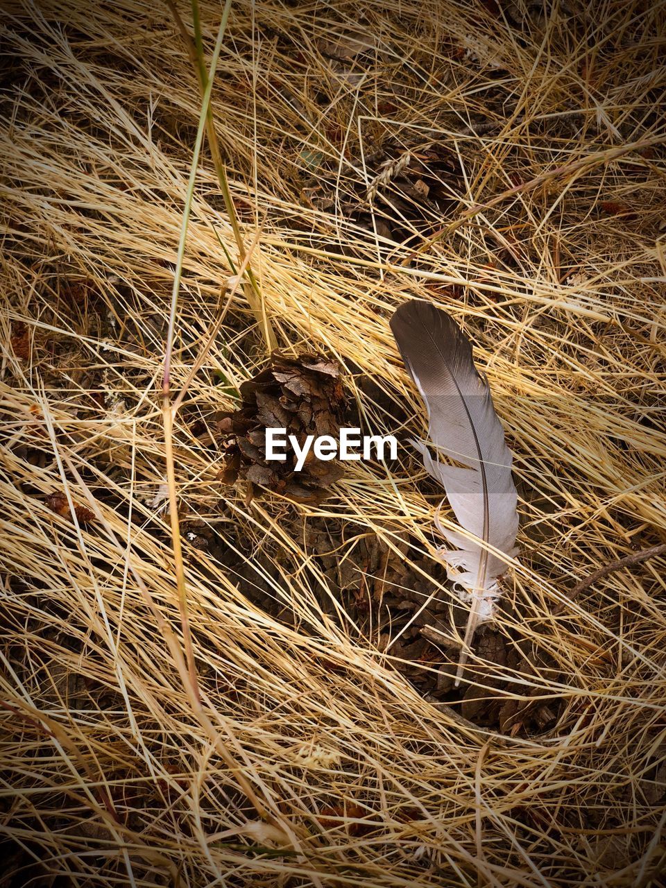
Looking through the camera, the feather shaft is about 11.1 inches away.
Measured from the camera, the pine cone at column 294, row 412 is 10.8 inches away.
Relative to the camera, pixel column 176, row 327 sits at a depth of 12.2 inches.
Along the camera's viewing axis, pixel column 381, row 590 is 11.3 inches out.
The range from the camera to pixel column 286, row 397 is 10.7 inches.
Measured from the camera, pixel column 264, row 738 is 10.5 inches away.
